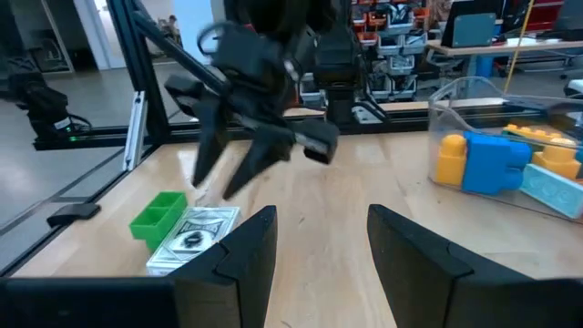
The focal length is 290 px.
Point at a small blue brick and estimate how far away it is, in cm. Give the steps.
Pixel: (547, 187)
Opposite edges: (546, 204), (560, 176)
Size in pixels = √((560 − 546)² + (204 − 176)²) = 31 px
True size ≈ 3.4 cm
Distance = focal length × true size ÷ size in pixels = 290 × 3.4 ÷ 31 = 31.8 cm
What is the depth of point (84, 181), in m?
2.213
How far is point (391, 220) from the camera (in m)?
0.088
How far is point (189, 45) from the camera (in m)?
4.789
